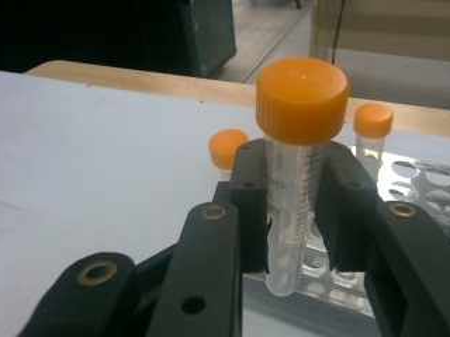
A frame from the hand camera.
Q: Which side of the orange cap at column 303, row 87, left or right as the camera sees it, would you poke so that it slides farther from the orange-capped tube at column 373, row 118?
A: Right
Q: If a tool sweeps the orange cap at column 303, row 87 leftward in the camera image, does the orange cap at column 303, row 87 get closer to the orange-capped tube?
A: No
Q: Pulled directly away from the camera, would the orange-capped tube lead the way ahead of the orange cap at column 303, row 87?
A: Yes
